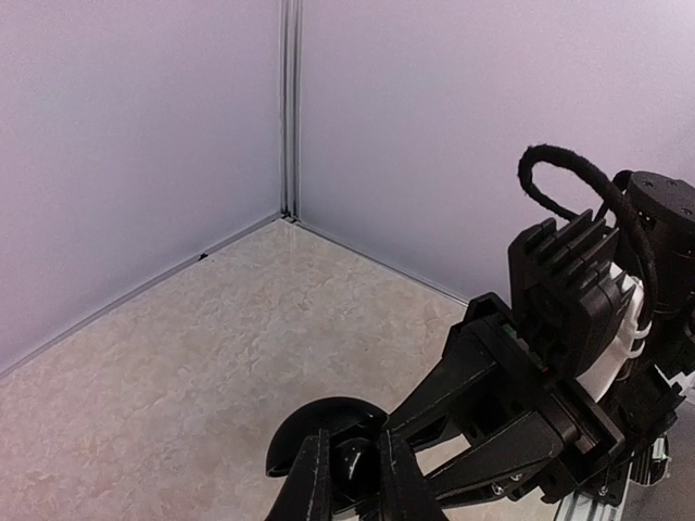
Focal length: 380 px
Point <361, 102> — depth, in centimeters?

67.1 cm.

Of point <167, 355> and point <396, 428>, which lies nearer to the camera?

Point <396, 428> is closer to the camera.

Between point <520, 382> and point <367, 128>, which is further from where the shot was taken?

Point <367, 128>, it's more distant.

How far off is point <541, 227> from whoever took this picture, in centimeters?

It's about 9.3 cm away.

